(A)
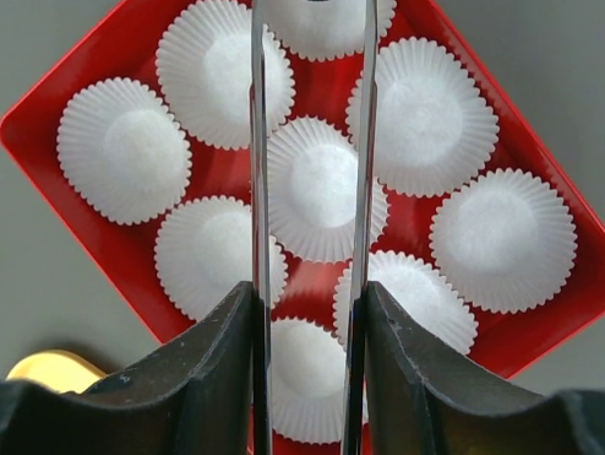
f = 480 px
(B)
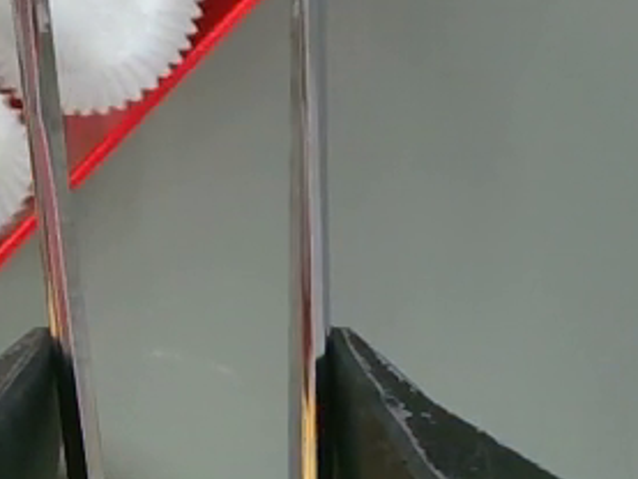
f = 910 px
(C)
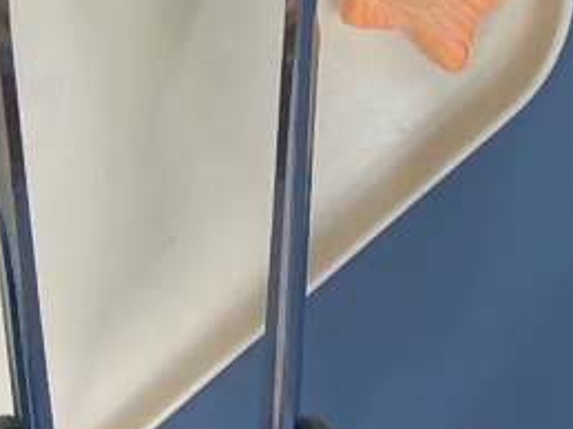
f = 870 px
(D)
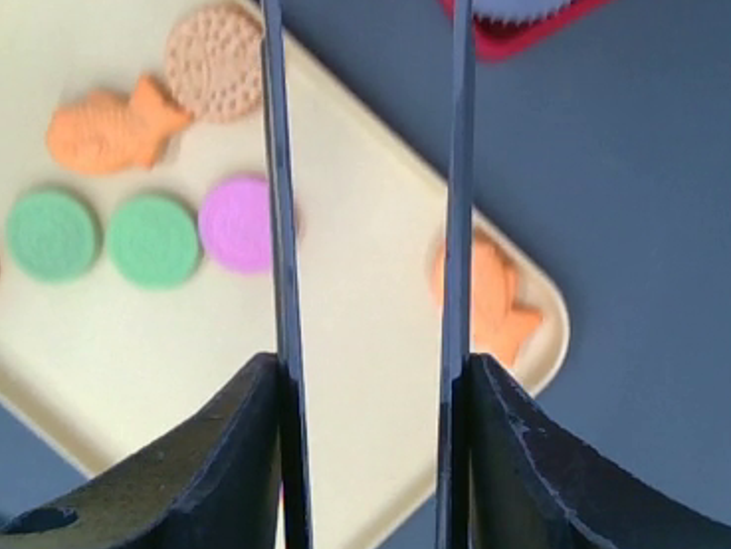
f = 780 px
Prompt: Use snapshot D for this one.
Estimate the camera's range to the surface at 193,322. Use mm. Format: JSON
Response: {"value_mm": 371}

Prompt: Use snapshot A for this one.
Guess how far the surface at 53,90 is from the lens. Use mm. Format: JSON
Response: {"value_mm": 239}

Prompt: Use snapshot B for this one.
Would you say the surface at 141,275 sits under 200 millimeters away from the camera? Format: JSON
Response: {"value": false}

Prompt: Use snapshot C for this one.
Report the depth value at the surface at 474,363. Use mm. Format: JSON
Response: {"value_mm": 253}

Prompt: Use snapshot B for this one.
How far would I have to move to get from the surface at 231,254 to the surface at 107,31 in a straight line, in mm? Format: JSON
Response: {"value_mm": 84}

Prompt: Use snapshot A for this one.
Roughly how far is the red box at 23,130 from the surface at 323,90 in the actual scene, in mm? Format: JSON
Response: {"value_mm": 154}

